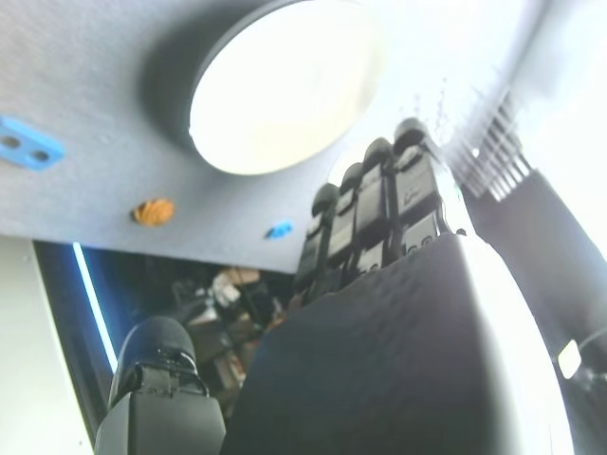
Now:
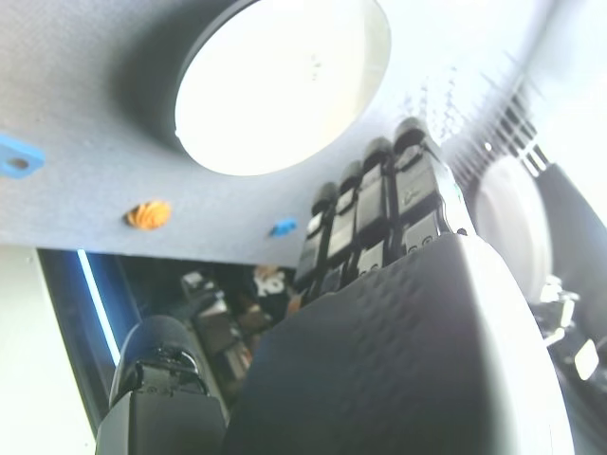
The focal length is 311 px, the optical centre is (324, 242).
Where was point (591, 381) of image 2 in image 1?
[574, 380]
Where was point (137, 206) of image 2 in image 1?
[144, 202]
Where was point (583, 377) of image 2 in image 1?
[567, 376]
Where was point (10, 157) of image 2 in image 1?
[33, 149]
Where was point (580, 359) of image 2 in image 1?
[564, 359]
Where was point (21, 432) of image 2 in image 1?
[16, 430]
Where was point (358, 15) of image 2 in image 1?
[359, 28]
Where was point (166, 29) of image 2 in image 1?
[186, 35]
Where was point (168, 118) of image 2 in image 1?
[183, 116]
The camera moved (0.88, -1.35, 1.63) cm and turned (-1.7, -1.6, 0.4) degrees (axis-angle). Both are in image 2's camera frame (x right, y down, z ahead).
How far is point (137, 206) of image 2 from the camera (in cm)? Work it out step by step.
Match in image 1: (144, 202)
Lens distortion: small
Corrected for the turn = (144, 202) rotated by (1.7, 1.6, -0.4) degrees = (154, 194)
Parallax in x = 154 - 137 = 17 px
Pixels from centre = 154 - 324 = -170 px
Depth = (focal length · move right - pixels from centre · move ahead) / parallax = (311 · 0.88 - (-170) · 1.63) / 17 = (273.68 - (-277.1)) / 17 = 550.78 / 17 = 32.4 cm
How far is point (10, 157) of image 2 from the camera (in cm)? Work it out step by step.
Match in image 1: (33, 149)
Lens distortion: too large to triangulate
Estimated depth ≈ 19.4 cm
